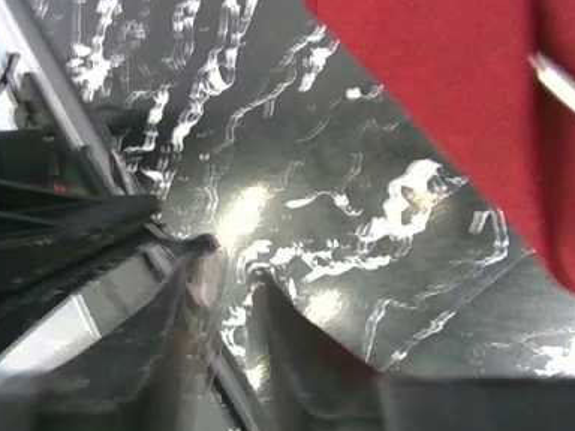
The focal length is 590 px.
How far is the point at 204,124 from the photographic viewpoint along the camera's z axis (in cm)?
39.8

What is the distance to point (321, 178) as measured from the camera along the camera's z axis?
0.332 metres

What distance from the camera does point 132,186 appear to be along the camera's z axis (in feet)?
1.565

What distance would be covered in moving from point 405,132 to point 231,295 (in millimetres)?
176

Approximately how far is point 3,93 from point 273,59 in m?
0.441

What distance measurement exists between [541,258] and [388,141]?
96mm

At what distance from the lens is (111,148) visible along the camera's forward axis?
1.613 ft

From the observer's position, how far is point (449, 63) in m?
0.239

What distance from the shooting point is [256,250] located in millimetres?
379

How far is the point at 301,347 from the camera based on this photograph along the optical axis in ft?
0.290

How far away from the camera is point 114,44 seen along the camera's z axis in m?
0.465

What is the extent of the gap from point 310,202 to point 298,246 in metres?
0.029

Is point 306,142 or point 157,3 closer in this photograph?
point 306,142

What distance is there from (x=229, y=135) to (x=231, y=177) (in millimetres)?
28

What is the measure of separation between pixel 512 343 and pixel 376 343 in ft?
0.245

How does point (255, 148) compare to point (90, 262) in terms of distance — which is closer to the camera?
point (90, 262)

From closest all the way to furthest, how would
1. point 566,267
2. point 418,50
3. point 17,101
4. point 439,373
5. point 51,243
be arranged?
point 51,243 → point 566,267 → point 418,50 → point 439,373 → point 17,101

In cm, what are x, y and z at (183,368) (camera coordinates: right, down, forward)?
(-1.6, 2.3, 8.9)

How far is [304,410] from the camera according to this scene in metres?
0.044

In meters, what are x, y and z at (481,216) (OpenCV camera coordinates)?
(0.085, 0.000, 0.270)

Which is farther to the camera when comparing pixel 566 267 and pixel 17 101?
pixel 17 101

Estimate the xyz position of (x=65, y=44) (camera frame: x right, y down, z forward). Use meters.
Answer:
(-0.208, -0.160, 0.525)

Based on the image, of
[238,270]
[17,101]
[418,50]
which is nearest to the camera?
[418,50]
